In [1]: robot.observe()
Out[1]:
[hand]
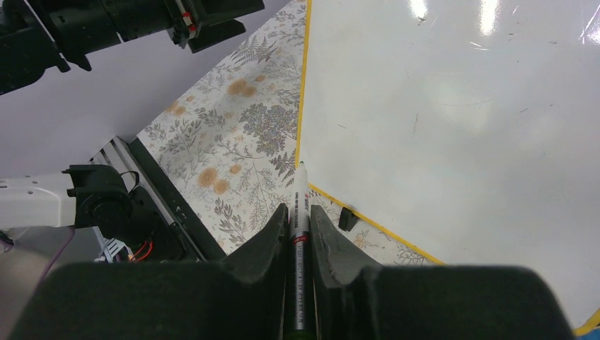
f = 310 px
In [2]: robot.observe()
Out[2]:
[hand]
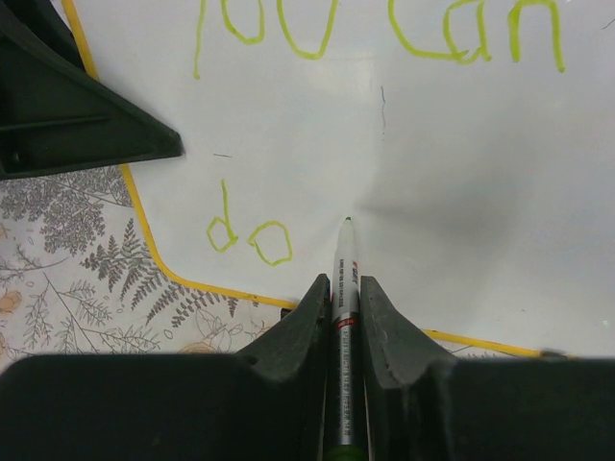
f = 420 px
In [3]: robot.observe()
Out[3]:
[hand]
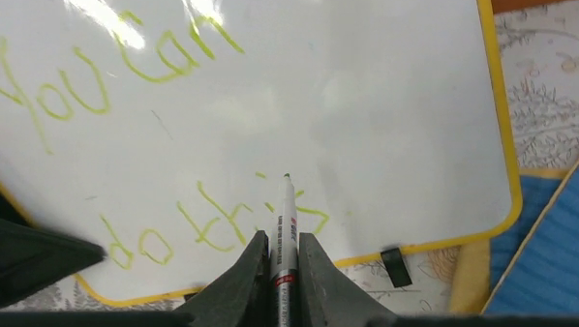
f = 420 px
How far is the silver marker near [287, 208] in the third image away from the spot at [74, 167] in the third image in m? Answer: 0.20
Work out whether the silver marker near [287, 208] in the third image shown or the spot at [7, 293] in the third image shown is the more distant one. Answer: spot at [7, 293] in the third image shown
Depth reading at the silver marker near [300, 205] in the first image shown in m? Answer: 0.14
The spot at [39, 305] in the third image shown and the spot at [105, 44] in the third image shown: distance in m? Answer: 0.34
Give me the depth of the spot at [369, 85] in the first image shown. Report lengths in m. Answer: 0.32
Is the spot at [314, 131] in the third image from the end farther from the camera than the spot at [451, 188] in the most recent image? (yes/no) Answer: Yes
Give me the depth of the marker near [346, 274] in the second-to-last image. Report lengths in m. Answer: 0.15
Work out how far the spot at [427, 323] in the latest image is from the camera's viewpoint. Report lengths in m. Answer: 0.03
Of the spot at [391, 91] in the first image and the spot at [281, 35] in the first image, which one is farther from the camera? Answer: spot at [281, 35] in the first image
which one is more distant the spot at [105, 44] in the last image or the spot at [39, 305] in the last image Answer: spot at [39, 305] in the last image
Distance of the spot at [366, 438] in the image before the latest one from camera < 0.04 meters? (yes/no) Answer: No
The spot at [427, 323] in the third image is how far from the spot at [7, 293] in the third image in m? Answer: 0.35
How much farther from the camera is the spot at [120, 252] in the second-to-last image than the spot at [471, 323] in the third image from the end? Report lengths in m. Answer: 0.32
